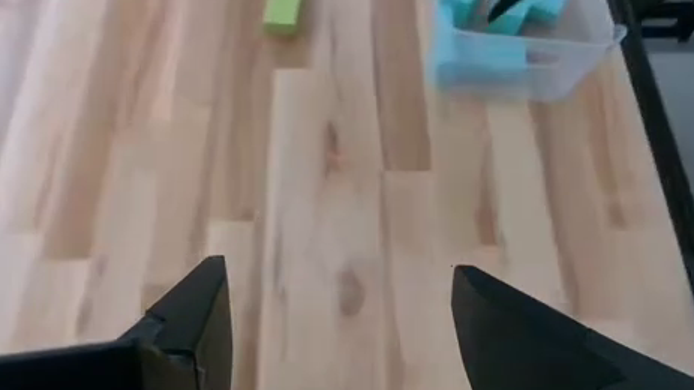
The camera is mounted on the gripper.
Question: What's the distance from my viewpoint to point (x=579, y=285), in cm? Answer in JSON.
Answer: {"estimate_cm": 35.9}

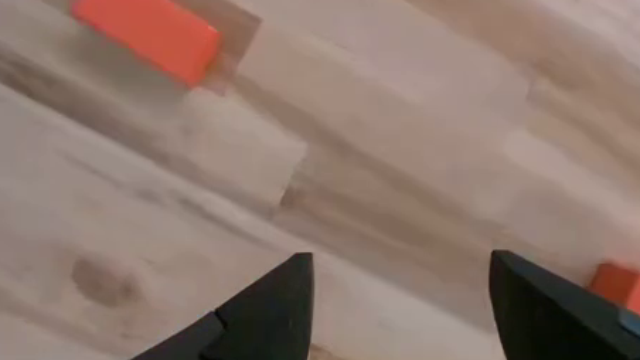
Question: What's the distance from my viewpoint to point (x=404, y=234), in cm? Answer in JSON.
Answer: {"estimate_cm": 23.3}

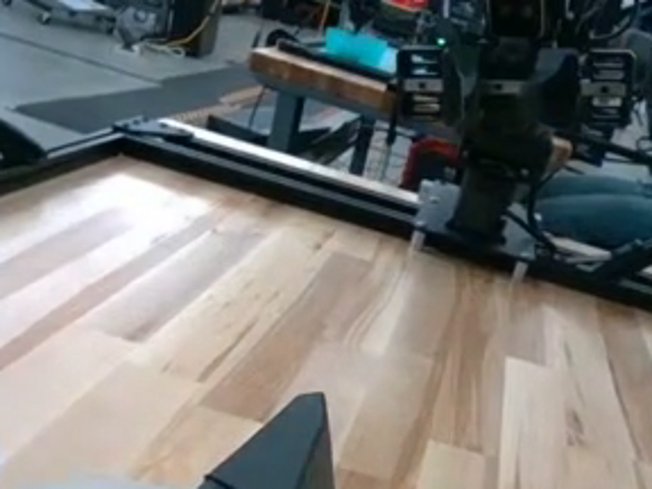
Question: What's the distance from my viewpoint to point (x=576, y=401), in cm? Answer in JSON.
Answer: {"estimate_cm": 49.9}

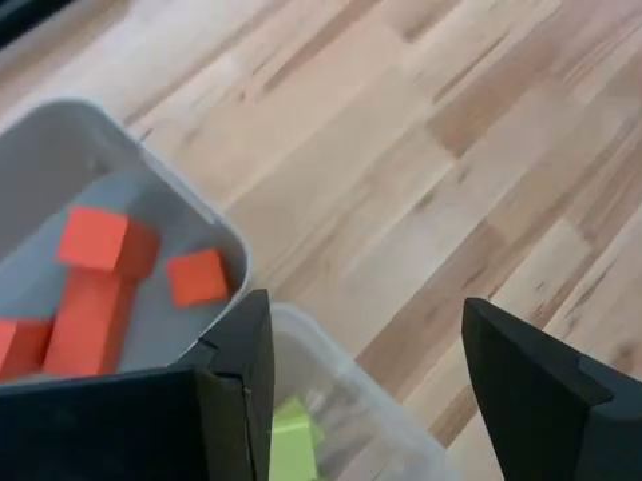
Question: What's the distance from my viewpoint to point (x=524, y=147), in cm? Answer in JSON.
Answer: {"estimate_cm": 33.3}

